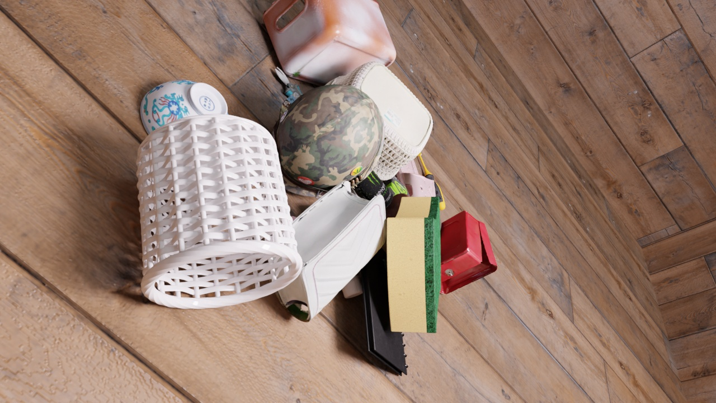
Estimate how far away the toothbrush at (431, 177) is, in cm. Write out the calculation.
Edge pixels: (418, 155), (445, 208)
Actual span across the line of sight ≈ 15.8 cm
Span in the image = √((445 - 418)² + (208 - 155)²) = 59 px
Focal length ≈ 510 px
Depth = focal length × actual span / span in the image = 510 × 15.8 / 59 = 136.6 cm
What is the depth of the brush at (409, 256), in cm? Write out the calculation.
Edge pixels: (413, 197), (413, 332)
Actual span across the line of sight ≈ 24.9 cm
Span in the image = 332 - 197 = 135 px
Depth = focal length × actual span / span in the image = 510 × 24.9 / 135 = 94.1 cm
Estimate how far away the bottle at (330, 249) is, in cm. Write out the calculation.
Edge pixels: (321, 204), (321, 309)
Actual span across the line of sight ≈ 18.9 cm
Span in the image = 309 - 204 = 105 px
Depth = focal length × actual span / span in the image = 510 × 18.9 / 105 = 91.8 cm
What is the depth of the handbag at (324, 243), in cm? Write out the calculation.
Edge pixels: (381, 195), (279, 299)
Actual span across the line of sight ≈ 22.9 cm
Span in the image = √((381 - 279)² + (299 - 195)²) = 146 px
Depth = focal length × actual span / span in the image = 510 × 22.9 / 146 = 80.0 cm
